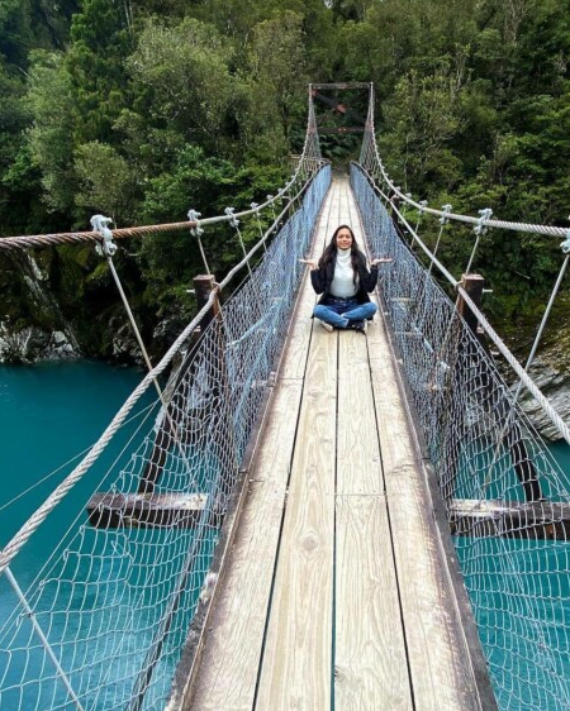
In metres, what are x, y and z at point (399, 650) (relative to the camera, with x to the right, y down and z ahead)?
(0.28, 0.69, 1.19)

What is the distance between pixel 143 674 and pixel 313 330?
191 cm

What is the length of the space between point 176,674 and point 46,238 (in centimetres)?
103

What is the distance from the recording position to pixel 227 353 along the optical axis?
180 centimetres

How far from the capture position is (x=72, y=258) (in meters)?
8.46

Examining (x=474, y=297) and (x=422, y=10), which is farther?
(x=422, y=10)

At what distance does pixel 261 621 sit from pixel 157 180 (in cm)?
582

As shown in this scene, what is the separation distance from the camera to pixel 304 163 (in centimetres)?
839

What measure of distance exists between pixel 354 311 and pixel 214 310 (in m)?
1.23

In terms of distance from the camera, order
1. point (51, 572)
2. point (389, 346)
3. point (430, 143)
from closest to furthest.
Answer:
point (389, 346), point (51, 572), point (430, 143)

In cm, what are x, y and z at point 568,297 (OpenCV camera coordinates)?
(345, -71, 571)

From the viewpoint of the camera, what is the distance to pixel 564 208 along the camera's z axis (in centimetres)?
564

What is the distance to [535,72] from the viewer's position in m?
7.11

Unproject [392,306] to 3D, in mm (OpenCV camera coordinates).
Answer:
(646, -300, 2870)

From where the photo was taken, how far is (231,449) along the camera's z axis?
5.59 ft

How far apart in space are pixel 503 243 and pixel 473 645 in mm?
5509

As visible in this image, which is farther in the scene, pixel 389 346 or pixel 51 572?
pixel 51 572

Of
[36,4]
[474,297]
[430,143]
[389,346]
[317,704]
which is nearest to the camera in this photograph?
[317,704]

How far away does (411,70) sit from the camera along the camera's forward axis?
25.4ft

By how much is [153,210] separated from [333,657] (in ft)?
19.7

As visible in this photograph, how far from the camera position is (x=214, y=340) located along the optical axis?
5.53ft

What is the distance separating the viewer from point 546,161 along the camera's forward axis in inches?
234

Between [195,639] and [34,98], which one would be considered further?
[34,98]
